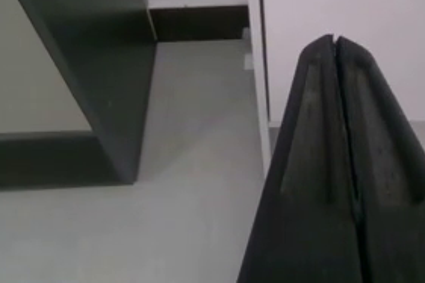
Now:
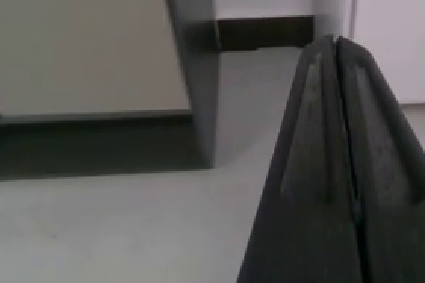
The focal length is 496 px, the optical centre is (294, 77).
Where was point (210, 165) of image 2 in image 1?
[131, 179]
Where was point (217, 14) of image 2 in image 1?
[148, 3]
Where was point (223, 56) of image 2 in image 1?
[159, 48]
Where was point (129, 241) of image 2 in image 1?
[35, 267]
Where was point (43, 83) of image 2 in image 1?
out of view
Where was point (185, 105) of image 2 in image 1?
[86, 125]
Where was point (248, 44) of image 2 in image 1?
[187, 35]
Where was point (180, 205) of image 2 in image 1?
[95, 225]
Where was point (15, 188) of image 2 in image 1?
out of view
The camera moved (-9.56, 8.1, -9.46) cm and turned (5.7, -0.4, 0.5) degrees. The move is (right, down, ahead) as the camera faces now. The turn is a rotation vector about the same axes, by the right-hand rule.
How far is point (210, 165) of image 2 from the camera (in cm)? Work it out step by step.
Same point in image 1: (131, 179)
Lens distortion: small
With the camera's turn undone = (131, 179) rotated by (-5.7, 0.4, -0.5) degrees = (132, 233)
Parallax in x = 132 − 210 = -78 px
Pixels from centre = 132 − 294 = -162 px
Depth = (focal length × move right − pixels from centre × move ahead) ÷ parallax = (496 × (-9.56) − (-162) × (-9.46)) ÷ (-78) = (-4741.76 − 1532.52) ÷ (-78) = -6274.28 ÷ (-78) = 80.4 cm
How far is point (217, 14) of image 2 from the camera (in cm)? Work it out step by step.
Same point in image 1: (148, 3)
Lens distortion: small
With the camera's turn undone = (148, 3) rotated by (-5.7, 0.4, -0.5) degrees = (153, 54)
Parallax in x = 153 − 217 = -64 px
Pixels from centre = 153 − 294 = -141 px
Depth = (focal length × move right − pixels from centre × move ahead) ÷ parallax = (496 × (-9.56) − (-141) × (-9.46)) ÷ (-64) = (-4741.76 − 1333.86) ÷ (-64) = -6075.62 ÷ (-64) = 94.9 cm
